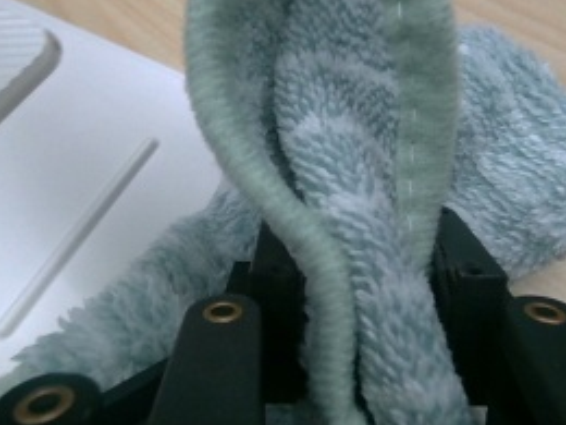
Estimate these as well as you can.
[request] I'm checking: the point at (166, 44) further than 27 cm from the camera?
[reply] nope
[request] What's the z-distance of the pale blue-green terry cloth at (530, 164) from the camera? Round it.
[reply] 9 cm
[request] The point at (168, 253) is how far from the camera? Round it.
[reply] 9 cm
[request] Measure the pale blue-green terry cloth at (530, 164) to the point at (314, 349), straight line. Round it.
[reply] 6 cm
